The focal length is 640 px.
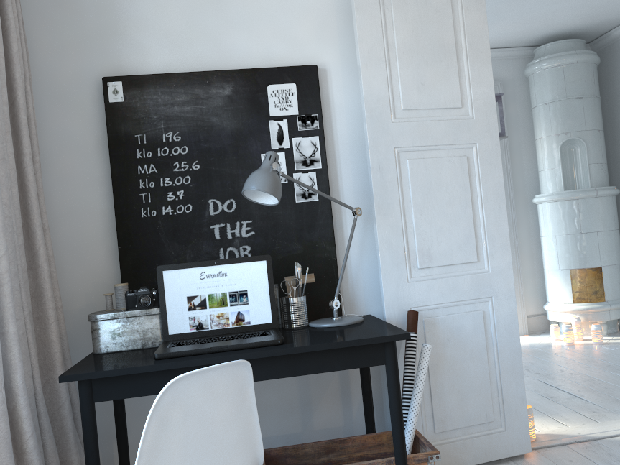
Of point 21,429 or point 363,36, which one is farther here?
point 363,36

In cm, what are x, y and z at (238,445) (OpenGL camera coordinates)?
(-19, -57, -169)

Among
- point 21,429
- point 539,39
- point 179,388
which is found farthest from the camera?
point 539,39

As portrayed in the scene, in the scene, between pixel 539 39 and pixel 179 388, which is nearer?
pixel 179 388

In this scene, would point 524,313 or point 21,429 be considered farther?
point 524,313

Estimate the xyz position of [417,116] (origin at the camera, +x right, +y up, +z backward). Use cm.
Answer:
(49, 53, -288)

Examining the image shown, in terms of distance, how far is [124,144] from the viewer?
9.18ft

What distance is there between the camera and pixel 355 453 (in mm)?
2625

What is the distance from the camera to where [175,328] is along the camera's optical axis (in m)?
2.48

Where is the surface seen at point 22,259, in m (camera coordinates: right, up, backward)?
(-1.06, -0.10, -2.39)

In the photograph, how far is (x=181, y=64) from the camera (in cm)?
289

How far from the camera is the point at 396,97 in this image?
9.37 feet

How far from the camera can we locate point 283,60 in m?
2.95

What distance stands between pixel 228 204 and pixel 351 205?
0.57m

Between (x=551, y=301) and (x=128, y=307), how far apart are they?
15.1 ft

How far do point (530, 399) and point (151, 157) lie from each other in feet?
8.91

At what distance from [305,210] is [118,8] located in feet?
4.01

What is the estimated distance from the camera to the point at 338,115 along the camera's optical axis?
2970mm

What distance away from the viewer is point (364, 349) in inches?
87.4

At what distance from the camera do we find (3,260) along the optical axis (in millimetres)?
2096

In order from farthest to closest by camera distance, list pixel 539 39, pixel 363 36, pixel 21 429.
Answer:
pixel 539 39 → pixel 363 36 → pixel 21 429

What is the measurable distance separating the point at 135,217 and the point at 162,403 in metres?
1.40

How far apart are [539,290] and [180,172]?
4.53 meters
